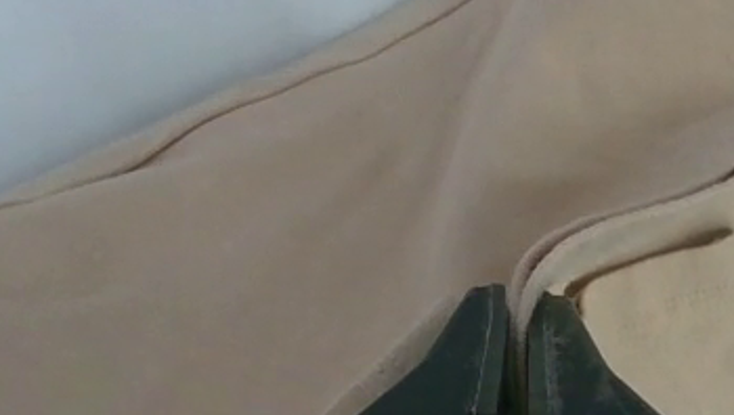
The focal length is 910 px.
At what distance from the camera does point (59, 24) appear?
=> 10.4 inches
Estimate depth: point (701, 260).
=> 10.9 inches
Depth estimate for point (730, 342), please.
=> 11.0 inches
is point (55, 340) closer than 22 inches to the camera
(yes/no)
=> yes
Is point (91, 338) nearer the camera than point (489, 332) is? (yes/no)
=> no
